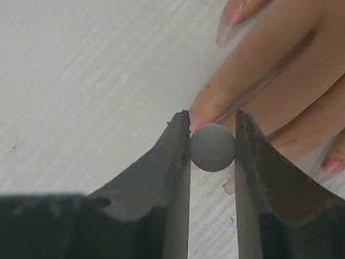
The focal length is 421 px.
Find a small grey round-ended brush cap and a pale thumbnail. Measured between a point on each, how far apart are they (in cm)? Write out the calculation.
Small grey round-ended brush cap: at (214, 147), depth ~ 13.3 cm
Pale thumbnail: at (233, 11), depth ~ 17.8 cm
Difference in the image plane ~ 5.0 cm
Depth difference = 17.8 - 13.3 = 4.5 cm
Distance = sqrt(difference in the image plane**2 + depth difference**2) = sqrt(5.0**2 + 4.5**2) = 6.7 cm
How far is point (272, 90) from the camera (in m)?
0.166
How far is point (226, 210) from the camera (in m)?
0.191
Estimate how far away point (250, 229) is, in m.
0.076
